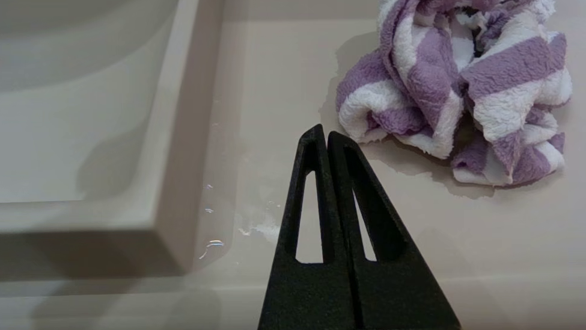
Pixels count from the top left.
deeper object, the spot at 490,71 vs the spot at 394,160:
the spot at 394,160
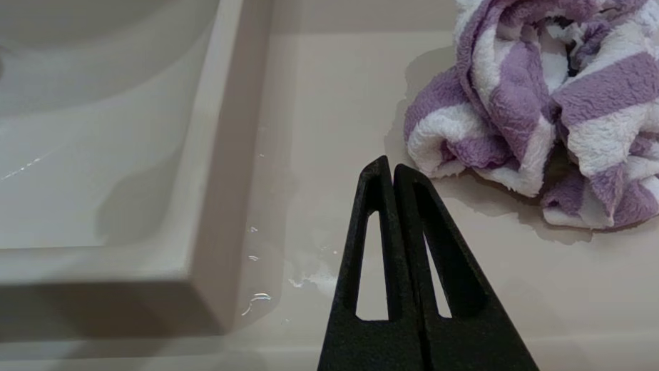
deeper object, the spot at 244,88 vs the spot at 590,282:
the spot at 244,88
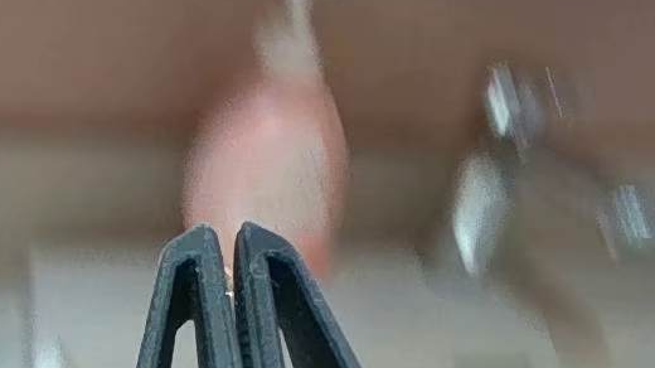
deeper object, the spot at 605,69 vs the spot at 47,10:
the spot at 605,69
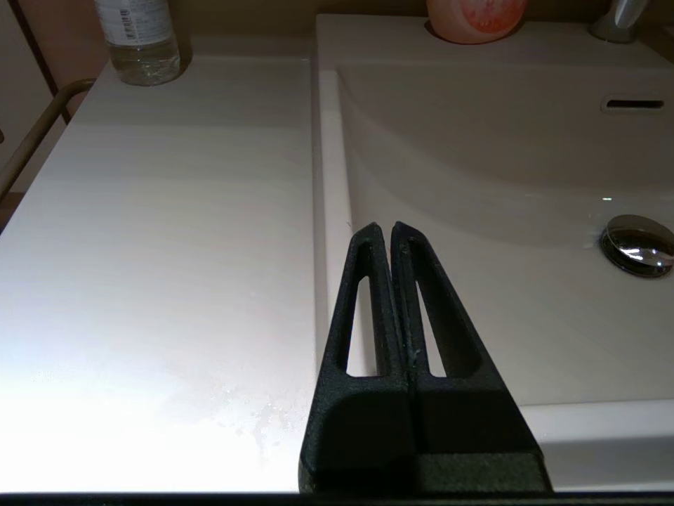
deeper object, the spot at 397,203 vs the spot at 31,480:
the spot at 397,203
